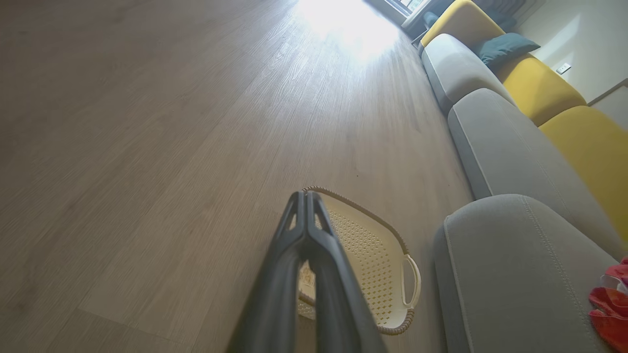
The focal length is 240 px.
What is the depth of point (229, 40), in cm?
92.7
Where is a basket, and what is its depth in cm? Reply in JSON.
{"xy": [378, 265], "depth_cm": 57.0}
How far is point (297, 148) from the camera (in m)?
0.773
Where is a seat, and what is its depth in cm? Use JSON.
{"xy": [515, 265], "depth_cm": 51.7}
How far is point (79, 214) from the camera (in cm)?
40.2
